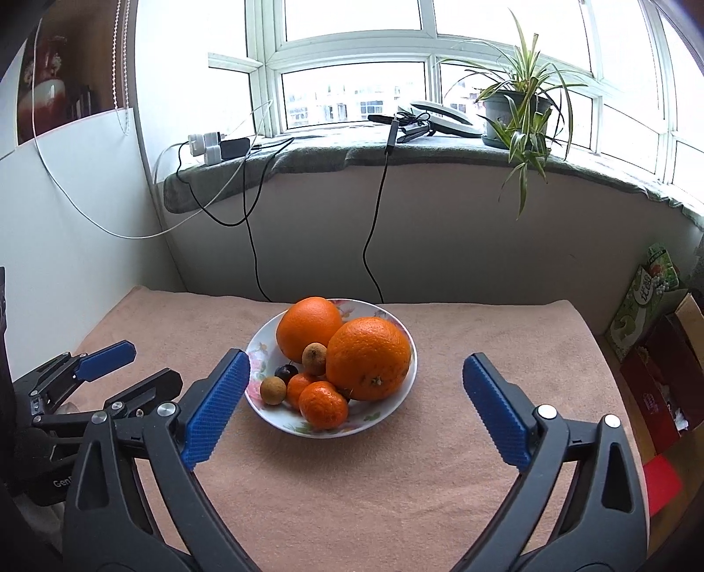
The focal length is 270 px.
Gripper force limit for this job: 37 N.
[request] Give me the range from the camera to the point at (339, 111). I need it in cm. Just the number.
[reply] 104.8
[request] From the camera's point of view, which is nearer: the potted plant at pixel (519, 105) or the point at (445, 489)?
[reply] point at (445, 489)
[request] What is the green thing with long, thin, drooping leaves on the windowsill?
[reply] A potted plant
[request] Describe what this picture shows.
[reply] A plate of oranges and other small fruits sits on a cloth-covered surface between robot gripper fingers with blue pads, with a wide window behind.
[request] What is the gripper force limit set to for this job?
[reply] The gripper force limit is 37 N.
[request] Where along the depth axis is the point at (340, 105), counting from the camera? I need it in cm. Just the number.
[reply] 103.1
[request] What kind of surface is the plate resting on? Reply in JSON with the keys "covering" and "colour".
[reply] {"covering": "cloth", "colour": "pinkish beige"}
[request] Tell me how far into the scene the point at (480, 232) sits, measured from the camera. I need it in cm. Just the number.
[reply] 43.2
